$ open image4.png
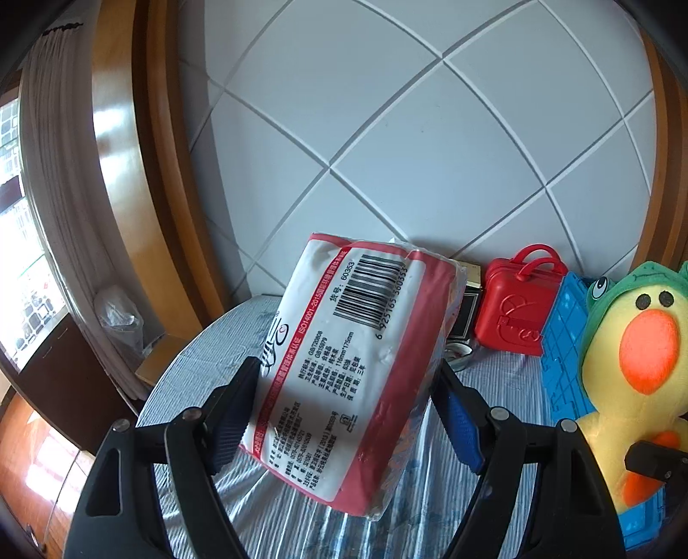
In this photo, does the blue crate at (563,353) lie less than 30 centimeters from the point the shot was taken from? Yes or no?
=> no
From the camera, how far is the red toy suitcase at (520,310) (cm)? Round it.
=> ~55 centimeters
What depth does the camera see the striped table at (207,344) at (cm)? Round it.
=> ~76 centimeters
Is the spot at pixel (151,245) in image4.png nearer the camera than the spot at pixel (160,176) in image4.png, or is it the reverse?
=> the spot at pixel (160,176) in image4.png
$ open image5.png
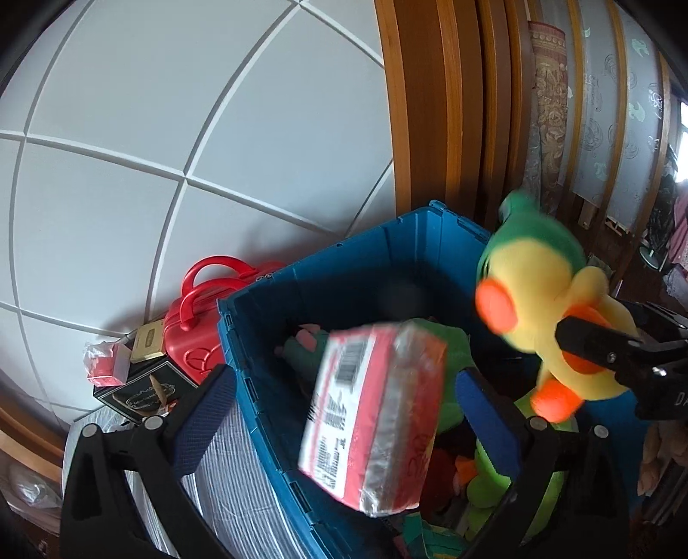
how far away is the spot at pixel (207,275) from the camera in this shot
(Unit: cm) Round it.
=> ~50 centimeters
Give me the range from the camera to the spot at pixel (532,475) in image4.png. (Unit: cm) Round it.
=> ~35 centimeters
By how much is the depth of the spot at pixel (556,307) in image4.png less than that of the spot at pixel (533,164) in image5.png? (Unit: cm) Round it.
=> 20 centimeters
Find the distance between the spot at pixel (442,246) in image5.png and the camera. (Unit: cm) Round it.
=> ~46 centimeters
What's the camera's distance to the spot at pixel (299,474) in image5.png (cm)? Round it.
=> ~19 centimeters
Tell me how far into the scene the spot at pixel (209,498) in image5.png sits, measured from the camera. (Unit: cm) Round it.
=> ~39 centimeters
